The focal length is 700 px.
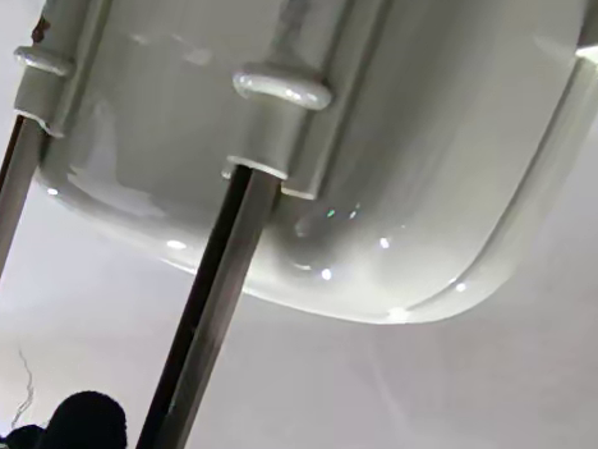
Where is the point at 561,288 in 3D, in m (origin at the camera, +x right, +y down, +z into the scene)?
(0.162, 0.042, 0.470)

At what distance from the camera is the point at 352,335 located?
0.500 meters

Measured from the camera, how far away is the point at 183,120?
8.26 inches

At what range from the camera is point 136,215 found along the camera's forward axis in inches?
8.38

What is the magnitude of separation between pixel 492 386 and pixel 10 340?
1.422 feet

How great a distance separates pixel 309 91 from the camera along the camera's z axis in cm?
16.4

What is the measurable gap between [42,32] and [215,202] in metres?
0.099

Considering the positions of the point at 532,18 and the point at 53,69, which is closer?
the point at 532,18

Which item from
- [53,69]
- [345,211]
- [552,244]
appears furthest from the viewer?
[552,244]

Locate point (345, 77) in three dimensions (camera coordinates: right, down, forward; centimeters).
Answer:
(1.0, -3.3, 16.7)

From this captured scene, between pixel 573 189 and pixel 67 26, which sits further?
pixel 573 189

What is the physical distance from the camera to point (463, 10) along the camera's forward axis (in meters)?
0.166

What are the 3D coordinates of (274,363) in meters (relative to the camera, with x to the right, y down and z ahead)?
(-0.020, 0.103, 0.511)

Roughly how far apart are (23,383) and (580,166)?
49.5 cm

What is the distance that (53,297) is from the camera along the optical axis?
2.074 ft

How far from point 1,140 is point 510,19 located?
650 millimetres

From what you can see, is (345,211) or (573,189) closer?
(345,211)

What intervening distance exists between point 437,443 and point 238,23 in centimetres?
34.4

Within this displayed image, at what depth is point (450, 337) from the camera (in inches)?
18.93

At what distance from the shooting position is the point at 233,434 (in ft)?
1.658

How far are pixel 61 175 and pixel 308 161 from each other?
107 mm

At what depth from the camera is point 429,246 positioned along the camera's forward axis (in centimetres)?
17.8

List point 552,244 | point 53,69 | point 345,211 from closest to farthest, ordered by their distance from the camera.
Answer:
point 345,211
point 53,69
point 552,244
